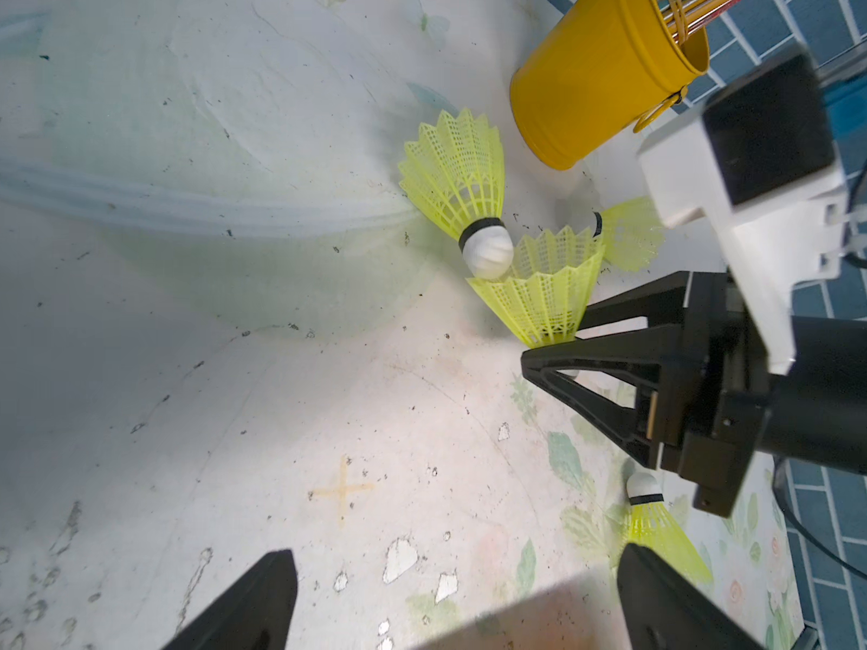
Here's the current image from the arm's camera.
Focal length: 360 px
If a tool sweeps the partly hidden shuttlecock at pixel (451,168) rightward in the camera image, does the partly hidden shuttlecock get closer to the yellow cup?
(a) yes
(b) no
(a)
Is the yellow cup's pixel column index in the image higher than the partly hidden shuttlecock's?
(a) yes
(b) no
(a)
